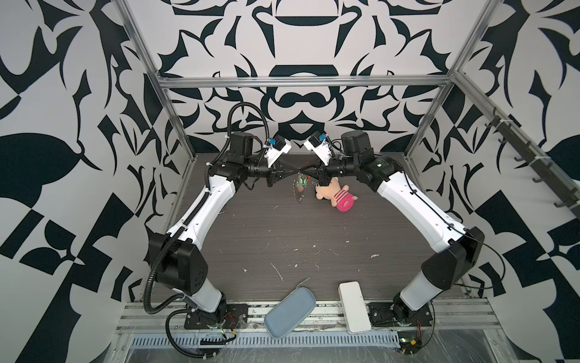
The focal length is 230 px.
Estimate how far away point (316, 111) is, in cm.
109.8
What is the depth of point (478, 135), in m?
0.83
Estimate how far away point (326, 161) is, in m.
0.65
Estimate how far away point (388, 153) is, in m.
1.26
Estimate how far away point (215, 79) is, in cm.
95.6
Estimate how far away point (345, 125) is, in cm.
116.0
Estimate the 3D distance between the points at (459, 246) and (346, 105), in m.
0.79
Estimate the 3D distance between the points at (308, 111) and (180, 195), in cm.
75.0
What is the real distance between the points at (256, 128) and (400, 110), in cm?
71.1
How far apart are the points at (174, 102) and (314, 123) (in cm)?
66.3
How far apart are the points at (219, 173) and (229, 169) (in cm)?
2.6
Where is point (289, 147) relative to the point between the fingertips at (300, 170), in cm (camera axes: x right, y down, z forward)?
-3.4, -6.4, -7.9
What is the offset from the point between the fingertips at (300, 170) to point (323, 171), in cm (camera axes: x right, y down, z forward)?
6.3, 0.6, -8.8
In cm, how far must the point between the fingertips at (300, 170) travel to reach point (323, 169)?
11.1
